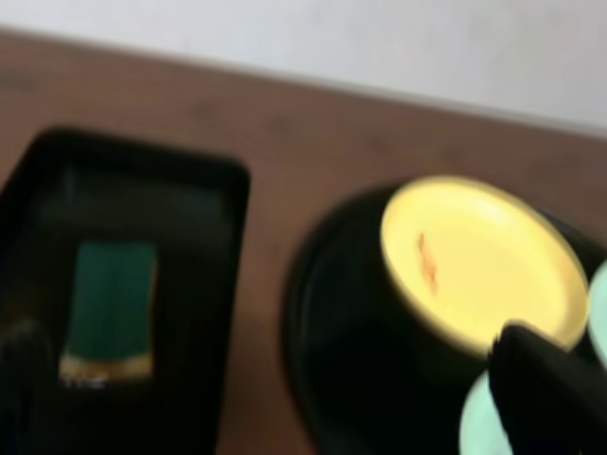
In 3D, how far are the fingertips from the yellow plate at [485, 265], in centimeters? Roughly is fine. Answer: 43 cm
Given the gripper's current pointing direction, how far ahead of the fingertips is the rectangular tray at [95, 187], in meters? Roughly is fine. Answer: 0.34 m
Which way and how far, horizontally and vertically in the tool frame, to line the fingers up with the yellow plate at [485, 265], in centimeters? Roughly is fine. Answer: Right 19 cm; down 22 cm
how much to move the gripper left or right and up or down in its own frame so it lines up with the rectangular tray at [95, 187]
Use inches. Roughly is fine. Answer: Left 6 in; down 6 in
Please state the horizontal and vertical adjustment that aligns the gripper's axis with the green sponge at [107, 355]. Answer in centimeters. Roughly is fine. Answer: Left 10 cm; down 18 cm
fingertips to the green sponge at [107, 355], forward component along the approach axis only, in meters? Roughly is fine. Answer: 0.17 m
